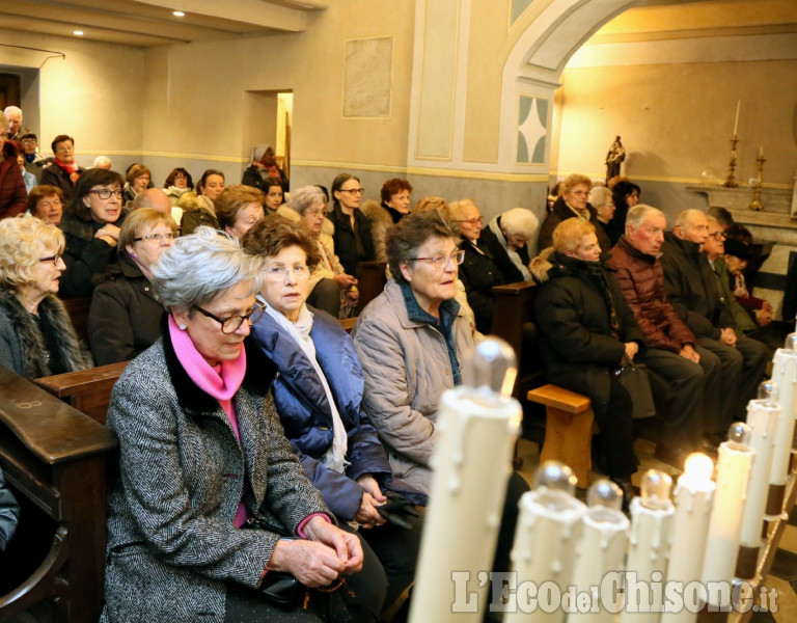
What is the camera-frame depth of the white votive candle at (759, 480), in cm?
128.7
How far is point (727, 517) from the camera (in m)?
1.063
